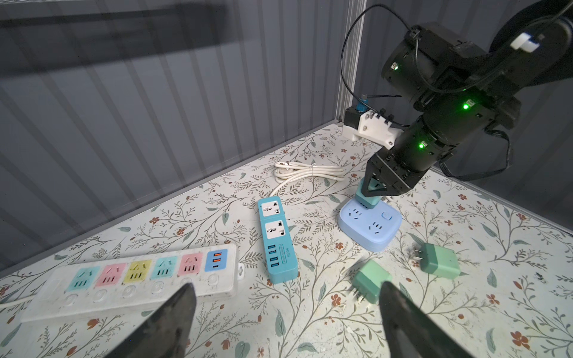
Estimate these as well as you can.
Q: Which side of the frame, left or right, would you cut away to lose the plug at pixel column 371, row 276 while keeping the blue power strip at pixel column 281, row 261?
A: Right.
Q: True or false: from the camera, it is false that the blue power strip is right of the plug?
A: True.
